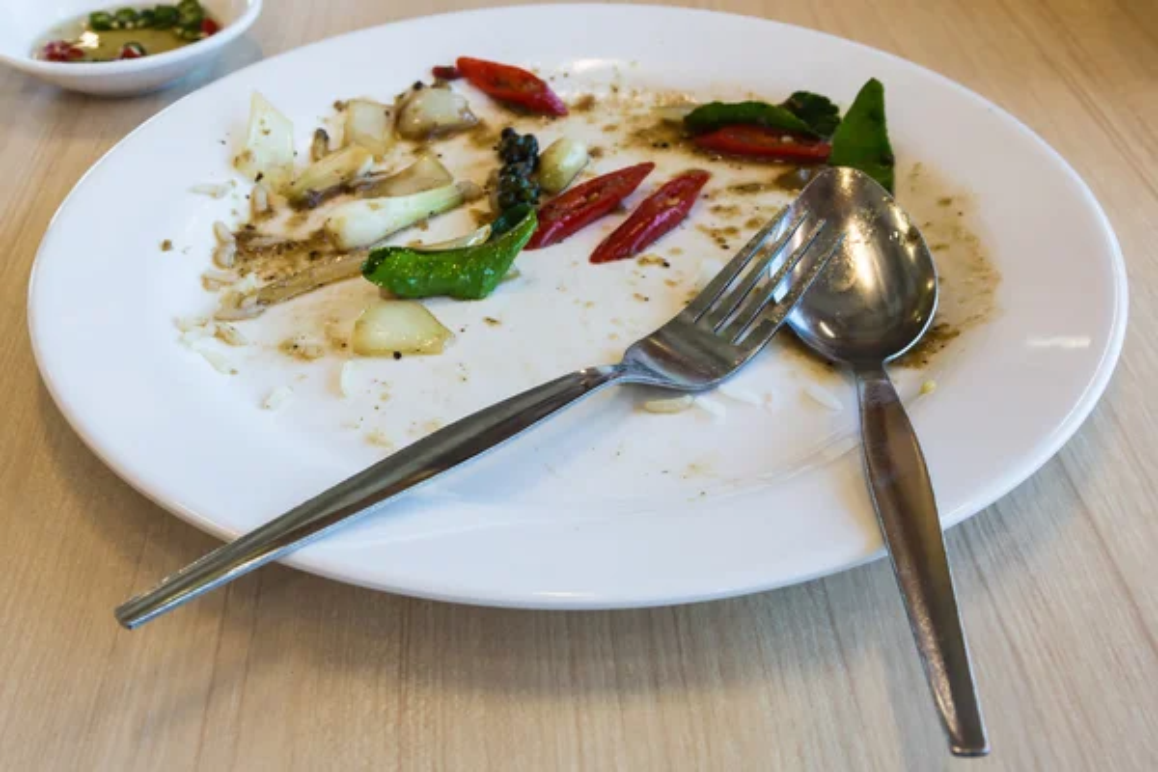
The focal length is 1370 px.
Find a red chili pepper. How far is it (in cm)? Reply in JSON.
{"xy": [763, 143], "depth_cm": 41.2}
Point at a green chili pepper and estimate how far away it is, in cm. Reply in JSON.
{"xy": [454, 263], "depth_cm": 36.0}
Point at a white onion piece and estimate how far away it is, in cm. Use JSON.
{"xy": [386, 215], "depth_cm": 38.5}
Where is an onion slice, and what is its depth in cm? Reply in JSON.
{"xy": [396, 330], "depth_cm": 34.5}
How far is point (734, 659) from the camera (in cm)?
27.8
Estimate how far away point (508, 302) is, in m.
0.36
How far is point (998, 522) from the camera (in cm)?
30.3
